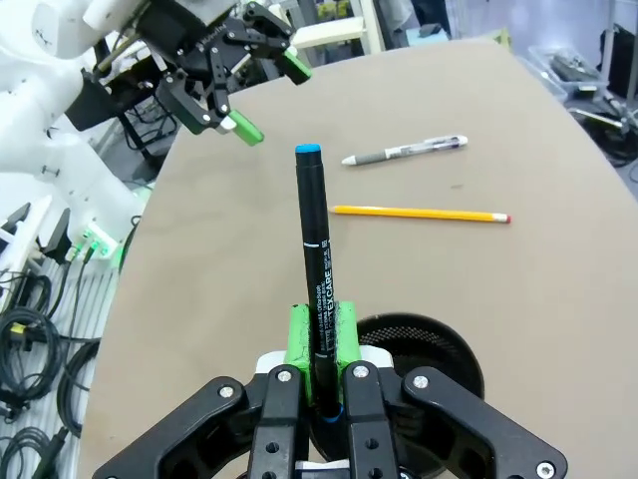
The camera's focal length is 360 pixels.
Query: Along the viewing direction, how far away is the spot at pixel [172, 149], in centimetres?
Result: Around 56.5 centimetres.
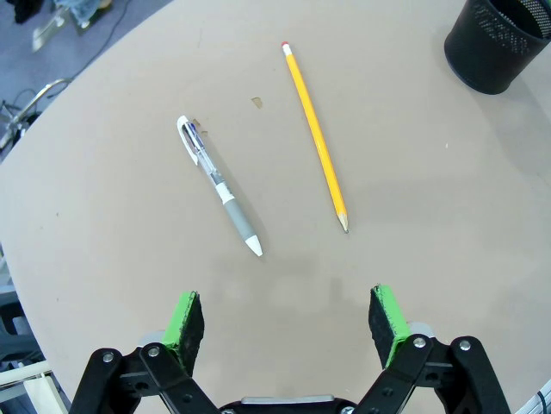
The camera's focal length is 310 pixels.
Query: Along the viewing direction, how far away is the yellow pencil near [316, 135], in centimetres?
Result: Around 24.9 centimetres.
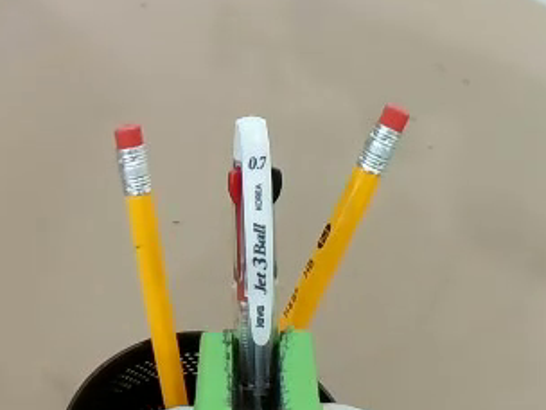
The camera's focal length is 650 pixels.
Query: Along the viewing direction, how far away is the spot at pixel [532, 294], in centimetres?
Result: Around 35.7 centimetres.
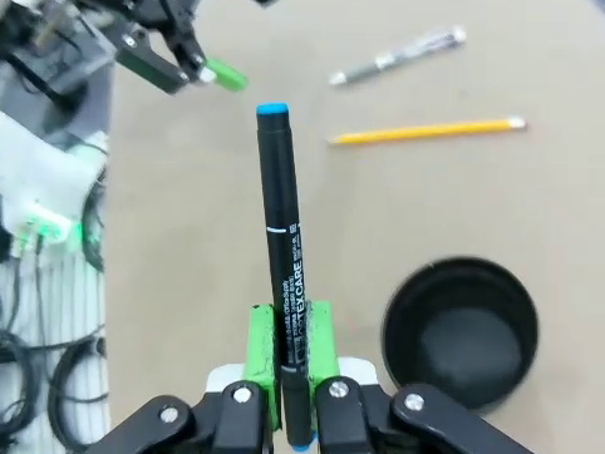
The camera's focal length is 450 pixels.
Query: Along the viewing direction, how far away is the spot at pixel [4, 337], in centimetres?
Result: Around 62.1 centimetres.
